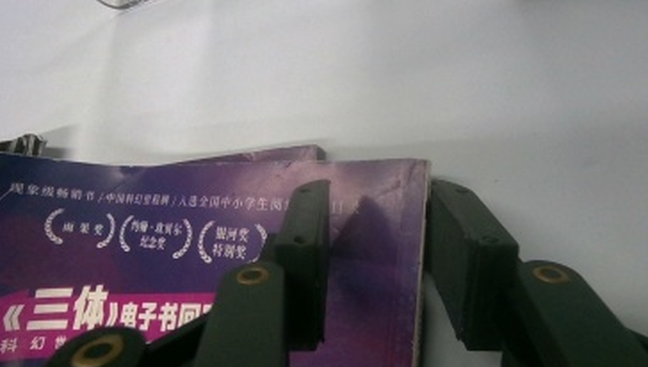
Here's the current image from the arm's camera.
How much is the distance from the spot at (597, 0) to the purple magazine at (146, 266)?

A straight line from the spot at (597, 0) to the purple magazine at (146, 266) would be 0.16 m long.

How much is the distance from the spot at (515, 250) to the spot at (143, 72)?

A straight line from the spot at (515, 250) to the spot at (143, 72) would be 0.20 m long.

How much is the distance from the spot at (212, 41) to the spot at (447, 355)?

A straight line from the spot at (212, 41) to the spot at (447, 355) would be 0.16 m long.

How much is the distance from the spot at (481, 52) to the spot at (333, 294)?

A straight line from the spot at (481, 52) to the spot at (333, 294) would be 0.09 m long.

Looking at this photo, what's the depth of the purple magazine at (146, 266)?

Relative to the camera, the purple magazine at (146, 266) sits at a depth of 0.14 m.

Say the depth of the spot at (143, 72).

The camera is separated from the spot at (143, 72) by 0.21 m.

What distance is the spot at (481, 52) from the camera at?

The spot at (481, 52) lies at roughly 0.12 m from the camera.

